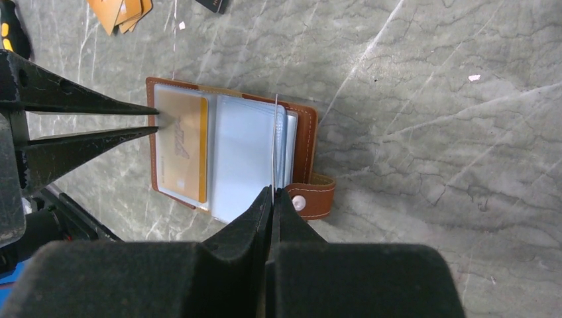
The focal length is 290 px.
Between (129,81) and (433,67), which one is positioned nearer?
(433,67)

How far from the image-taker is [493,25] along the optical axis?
0.121 m

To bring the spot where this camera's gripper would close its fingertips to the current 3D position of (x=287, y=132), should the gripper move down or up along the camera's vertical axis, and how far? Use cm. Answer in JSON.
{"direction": "up", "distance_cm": 3.4}

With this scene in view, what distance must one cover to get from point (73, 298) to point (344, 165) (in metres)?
0.153

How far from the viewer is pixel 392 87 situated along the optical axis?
0.148m

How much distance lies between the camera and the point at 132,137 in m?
0.204

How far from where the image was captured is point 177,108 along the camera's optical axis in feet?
0.733

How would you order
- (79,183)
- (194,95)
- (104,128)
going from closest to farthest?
1. (194,95)
2. (104,128)
3. (79,183)

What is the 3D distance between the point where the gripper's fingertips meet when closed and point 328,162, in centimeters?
4.5

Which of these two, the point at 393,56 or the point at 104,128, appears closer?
the point at 393,56

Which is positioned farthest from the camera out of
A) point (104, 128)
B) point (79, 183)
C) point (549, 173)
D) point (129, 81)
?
point (79, 183)

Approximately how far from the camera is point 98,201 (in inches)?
14.60

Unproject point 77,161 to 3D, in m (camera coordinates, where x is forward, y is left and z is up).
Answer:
(0.164, 0.120, -0.002)

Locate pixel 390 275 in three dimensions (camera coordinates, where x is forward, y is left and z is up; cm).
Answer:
(3.1, -1.1, -1.3)

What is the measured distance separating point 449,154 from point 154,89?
214 mm

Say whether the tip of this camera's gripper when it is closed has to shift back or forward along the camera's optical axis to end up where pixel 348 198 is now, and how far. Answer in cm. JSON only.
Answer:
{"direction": "forward", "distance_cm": 2.4}

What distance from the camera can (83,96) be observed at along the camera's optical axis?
165 millimetres

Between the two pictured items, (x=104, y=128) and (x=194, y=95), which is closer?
(x=194, y=95)

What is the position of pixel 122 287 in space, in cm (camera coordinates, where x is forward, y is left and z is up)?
(3.0, 1.7, -1.4)

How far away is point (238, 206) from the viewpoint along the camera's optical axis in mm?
214

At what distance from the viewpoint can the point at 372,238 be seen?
0.558 feet

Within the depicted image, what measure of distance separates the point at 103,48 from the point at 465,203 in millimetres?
343

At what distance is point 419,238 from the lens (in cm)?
15.5

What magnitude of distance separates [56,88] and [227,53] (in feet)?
0.338

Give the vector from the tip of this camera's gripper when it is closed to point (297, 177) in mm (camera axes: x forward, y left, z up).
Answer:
(32, -13, 6)

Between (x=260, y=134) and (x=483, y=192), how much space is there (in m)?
0.127

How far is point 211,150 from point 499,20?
18.2 cm
